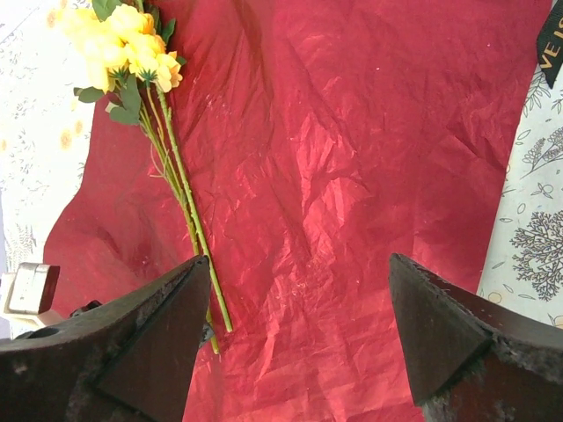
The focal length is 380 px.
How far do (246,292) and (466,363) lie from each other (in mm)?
319

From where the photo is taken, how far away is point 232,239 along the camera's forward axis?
39.5cm

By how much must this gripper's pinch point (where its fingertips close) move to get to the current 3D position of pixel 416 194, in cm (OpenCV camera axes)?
(9.4, -3.2, 13.1)

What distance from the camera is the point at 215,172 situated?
0.405 metres

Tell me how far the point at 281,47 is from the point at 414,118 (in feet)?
0.435

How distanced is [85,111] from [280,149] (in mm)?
366

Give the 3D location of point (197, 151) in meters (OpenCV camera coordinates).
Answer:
(-0.091, -0.065, 0.421)

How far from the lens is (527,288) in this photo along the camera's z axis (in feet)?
0.807

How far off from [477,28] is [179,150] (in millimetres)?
314

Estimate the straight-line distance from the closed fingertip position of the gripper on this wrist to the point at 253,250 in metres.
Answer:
0.233

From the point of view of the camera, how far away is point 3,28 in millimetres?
714

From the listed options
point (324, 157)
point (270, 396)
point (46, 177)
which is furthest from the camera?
point (46, 177)

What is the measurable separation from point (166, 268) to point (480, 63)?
1.228 ft

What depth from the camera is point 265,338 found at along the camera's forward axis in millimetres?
371

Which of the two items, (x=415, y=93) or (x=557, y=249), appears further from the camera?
(x=415, y=93)

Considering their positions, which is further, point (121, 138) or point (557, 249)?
point (121, 138)

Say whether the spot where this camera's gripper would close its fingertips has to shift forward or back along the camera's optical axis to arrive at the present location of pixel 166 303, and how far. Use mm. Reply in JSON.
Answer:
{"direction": "back", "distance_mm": 46}

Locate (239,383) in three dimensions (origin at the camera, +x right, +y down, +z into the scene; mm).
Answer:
(-42, 177, 388)

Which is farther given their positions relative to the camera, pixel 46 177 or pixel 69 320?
pixel 46 177

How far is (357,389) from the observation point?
12.37 inches

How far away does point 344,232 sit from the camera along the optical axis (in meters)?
0.317

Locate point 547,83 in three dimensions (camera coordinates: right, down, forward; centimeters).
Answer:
(17.6, -8.5, 24.1)

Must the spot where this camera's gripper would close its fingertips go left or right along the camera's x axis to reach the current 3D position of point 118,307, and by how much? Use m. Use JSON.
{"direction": "left", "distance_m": 0.047}

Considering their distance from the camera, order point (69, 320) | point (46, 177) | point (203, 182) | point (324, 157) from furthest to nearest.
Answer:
point (46, 177), point (203, 182), point (324, 157), point (69, 320)

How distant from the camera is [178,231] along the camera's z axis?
44.0cm

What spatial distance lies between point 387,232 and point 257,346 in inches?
7.04

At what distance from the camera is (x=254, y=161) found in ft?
1.207
